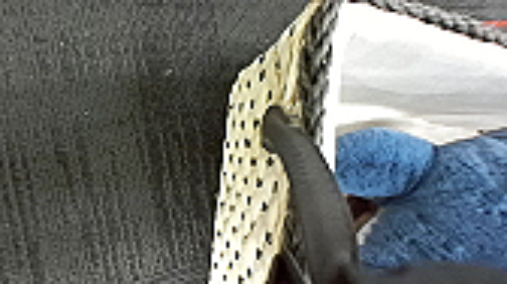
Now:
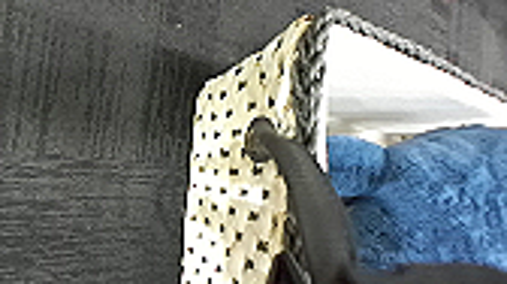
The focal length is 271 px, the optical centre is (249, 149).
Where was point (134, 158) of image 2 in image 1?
[166, 275]
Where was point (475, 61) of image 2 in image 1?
out of view
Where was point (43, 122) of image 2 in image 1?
[40, 276]
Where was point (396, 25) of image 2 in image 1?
out of view
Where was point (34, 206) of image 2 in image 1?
out of view
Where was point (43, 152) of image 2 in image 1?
out of view
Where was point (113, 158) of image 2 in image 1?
out of view
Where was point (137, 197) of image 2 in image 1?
out of view
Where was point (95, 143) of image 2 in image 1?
[111, 276]
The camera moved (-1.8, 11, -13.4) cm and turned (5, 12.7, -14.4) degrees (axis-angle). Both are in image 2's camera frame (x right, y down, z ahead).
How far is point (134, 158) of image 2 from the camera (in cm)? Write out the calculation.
Match in image 1: (166, 275)
Lens distortion: small
Without the rotation = (166, 275) rotated by (-5, -12.7, 14.4) degrees = (50, 285)
Parallax in y = 285 - 158 = 127 px
Pixels from centre = 285 - 149 = 136 px
Depth = (focal length × move down - pixels from centre × move ahead) / parallax = (271 × 11 - 136 × (-13.4)) / 127 = (2981 - (-1822.4)) / 127 = 4803.4 / 127 = 37.8 cm
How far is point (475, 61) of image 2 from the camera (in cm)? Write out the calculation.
Match in image 1: out of view, so can't triangulate
Depth ≈ 103.7 cm
